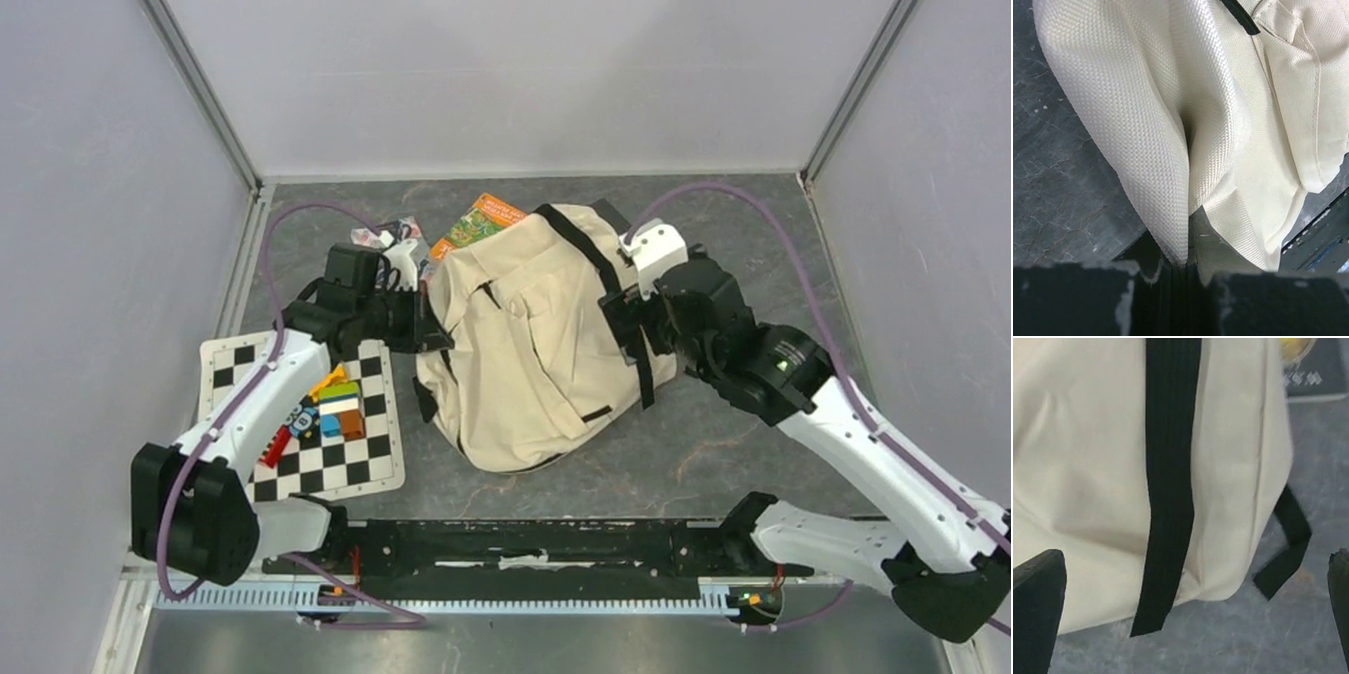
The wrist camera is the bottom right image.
Q1. So how far away from us is the bag located at [1030, 431] in this picture?
A1. 0.223m

Q2. If you stretched a string from the bag located at [1030, 431] straight to pixel [1101, 634], how long would it be?
A2. 0.221m

Q3. need distance pixel [1211, 648] to pixel [1224, 661]
A3. 0.017m

